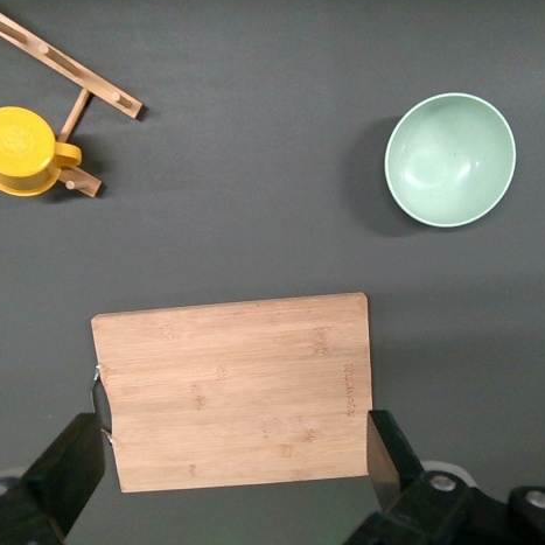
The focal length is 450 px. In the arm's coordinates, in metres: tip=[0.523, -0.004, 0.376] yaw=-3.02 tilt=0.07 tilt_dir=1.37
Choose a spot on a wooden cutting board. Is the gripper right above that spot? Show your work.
Wooden cutting board: pixel (246, 392)
Going straight down, the gripper lands at: (263, 271)
Error right in the image ≈ -0.023 m
Error up in the image ≈ -0.149 m
Image right, in the arm's axes = (cos(yaw), sin(yaw)) = (cos(-3.02), sin(-3.02)) = (-0.993, -0.121)
Image up, in the arm's axes = (-sin(yaw), cos(yaw)) = (0.121, -0.993)
Move = error right × image right + error up × image up = -0.023 × (-0.993, -0.121) + (-0.149) × (0.121, -0.993) = (0.005, 0.151) m
Target = tip + move = (0.523, -0.004) + (0.005, 0.151) = (0.528, 0.147) m
Distance to move = √(0.005² + 0.151²) = 0.151 m
Lined up (within 0.02 m)? 0.151 ≥ 0.02, so no
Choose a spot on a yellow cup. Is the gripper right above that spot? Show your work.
Yellow cup: pixel (21, 156)
Going straight down, the gripper lands at: (263, 271)
Error right in the image ≈ -0.220 m
Error up in the image ≈ 0.129 m
Image right, in the arm's axes = (cos(yaw), sin(yaw)) = (cos(-3.02), sin(-3.02)) = (-0.993, -0.121)
Image up, in the arm's axes = (-sin(yaw), cos(yaw)) = (0.121, -0.993)
Move = error right × image right + error up × image up = -0.220 × (-0.993, -0.121) + 0.129 × (0.121, -0.993) = (0.234, -0.101) m
Target = tip + move = (0.523, -0.004) + (0.234, -0.101) = (0.757, -0.105) m
Distance to move = √(0.234² + (-0.101)²) = 0.255 m
Lined up (within 0.02 m)? 0.255 ≥ 0.02, so no
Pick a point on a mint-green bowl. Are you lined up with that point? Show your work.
Mint-green bowl: pixel (452, 147)
Going straight down, the gripper lands at: (263, 271)
Error right in the image ≈ 0.210 m
Error up in the image ≈ 0.140 m
Image right, in the arm's axes = (cos(yaw), sin(yaw)) = (cos(-3.02), sin(-3.02)) = (-0.993, -0.121)
Image up, in the arm's axes = (-sin(yaw), cos(yaw)) = (0.121, -0.993)
Move = error right × image right + error up × image up = 0.210 × (-0.993, -0.121) + 0.140 × (0.121, -0.993) = (-0.192, -0.164) m
Target = tip + move = (0.523, -0.004) + (-0.192, -0.164) = (0.331, -0.168) m
Distance to move = √((-0.192)² + (-0.164)²) = 0.253 m
Lined up (within 0.02 m)? 0.253 ≥ 0.02, so no
